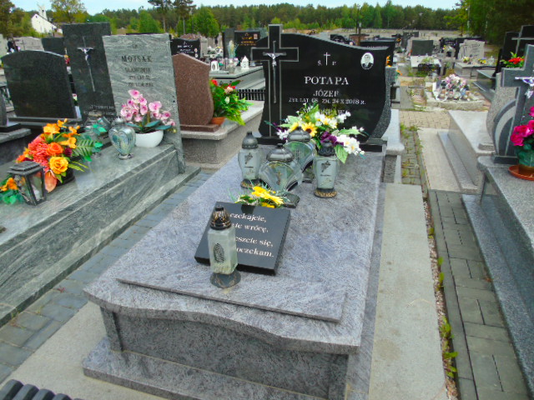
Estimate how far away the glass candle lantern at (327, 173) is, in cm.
237.8
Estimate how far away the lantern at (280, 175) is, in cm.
226.4
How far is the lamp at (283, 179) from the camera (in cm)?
226.4
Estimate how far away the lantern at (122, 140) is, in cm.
337.6
